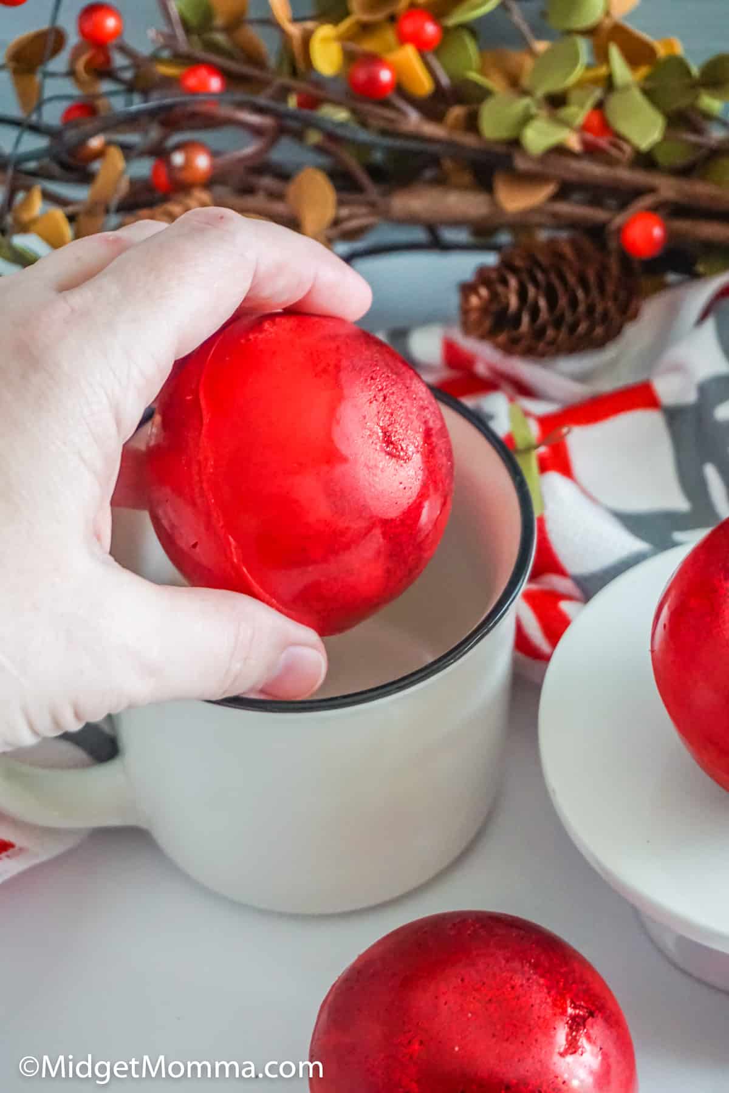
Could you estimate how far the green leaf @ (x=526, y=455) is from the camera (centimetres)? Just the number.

40.8

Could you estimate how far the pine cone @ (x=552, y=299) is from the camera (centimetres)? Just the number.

45.0

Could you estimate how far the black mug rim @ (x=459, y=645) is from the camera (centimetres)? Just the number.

31.6

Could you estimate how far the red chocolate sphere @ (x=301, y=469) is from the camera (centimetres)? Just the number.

28.7

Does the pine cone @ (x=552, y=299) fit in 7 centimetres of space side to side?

yes

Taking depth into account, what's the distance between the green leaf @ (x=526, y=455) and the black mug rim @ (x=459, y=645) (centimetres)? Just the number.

10.4

